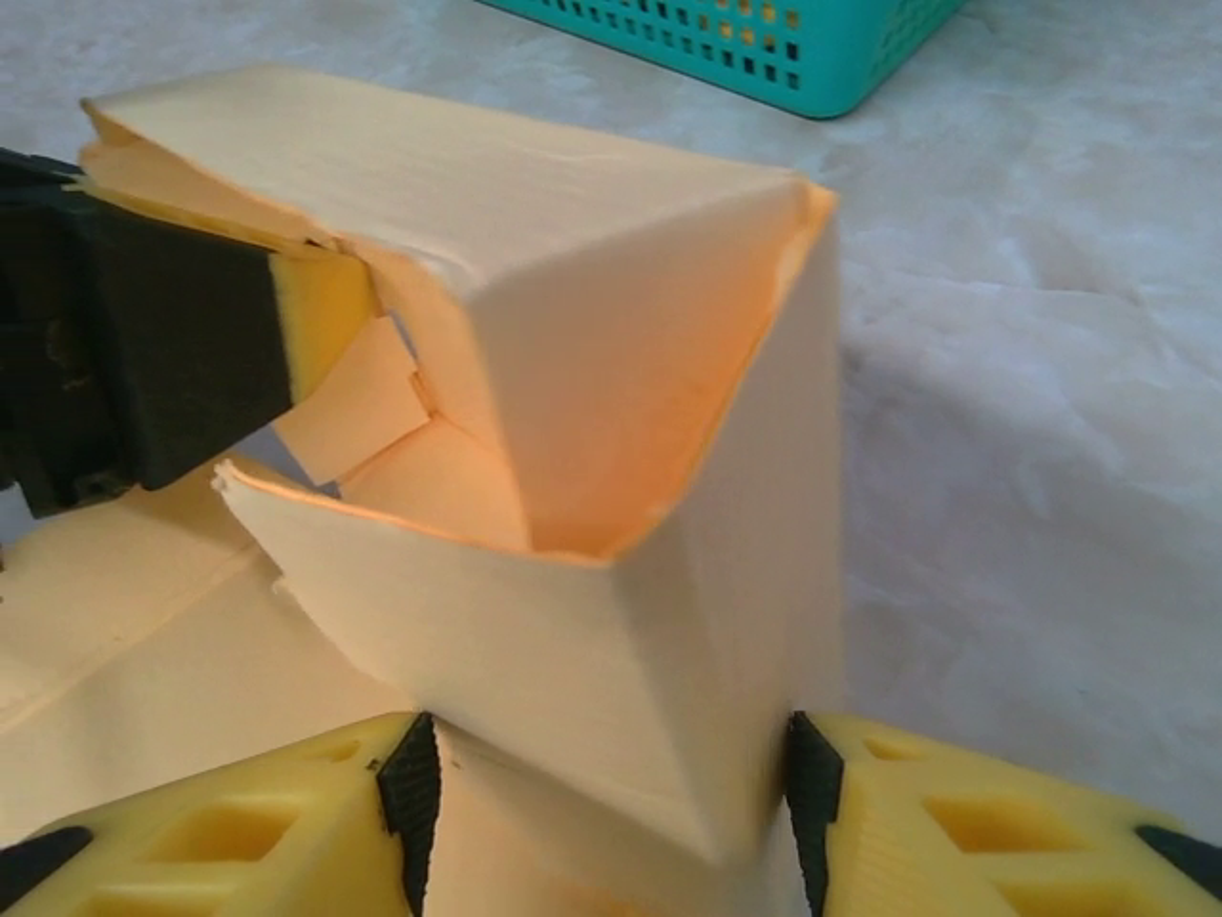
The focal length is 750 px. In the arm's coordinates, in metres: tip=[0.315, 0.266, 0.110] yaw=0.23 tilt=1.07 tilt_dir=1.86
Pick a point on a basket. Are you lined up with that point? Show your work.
Basket: at (808, 58)
Where the gripper would land if lowered straight down: (659, 860)
Offset right in the image ≈ 0.070 m
Offset up in the image ≈ 0.266 m
Image right, in the arm's axes = (cos(yaw), sin(yaw)) = (cos(0.23), sin(0.23)) = (0.974, 0.228)
Image up, in the arm's axes = (-sin(yaw), cos(yaw)) = (-0.228, 0.974)
Move = offset right * image right + offset up * image up = 0.070 * (0.974, 0.228) + 0.266 * (-0.228, 0.974) = (0.008, 0.275) m
Target = tip + move = (0.315, 0.266) + (0.008, 0.275) = (0.323, 0.541) m
Distance to move = sqrt(0.008^2 + 0.275^2) = 0.275 m
Lined up (within 0.02 m)? 0.275 >= 0.02, so no
